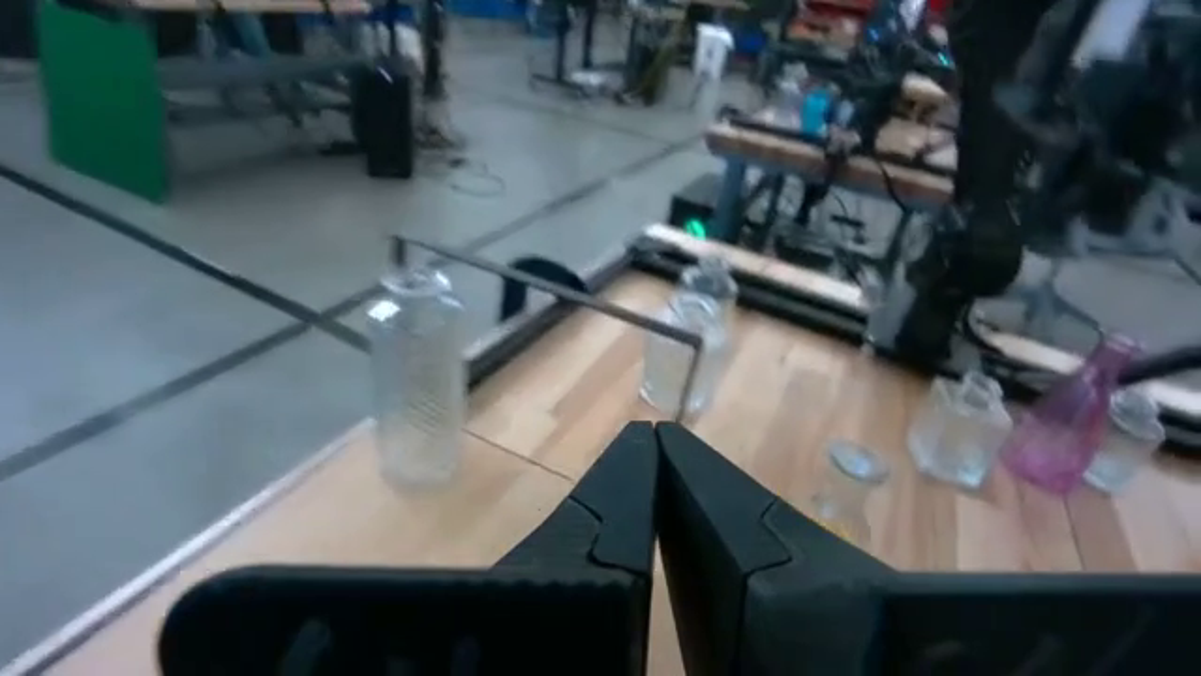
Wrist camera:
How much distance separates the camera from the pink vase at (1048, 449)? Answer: 21.0 inches
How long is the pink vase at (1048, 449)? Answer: 5.5 inches
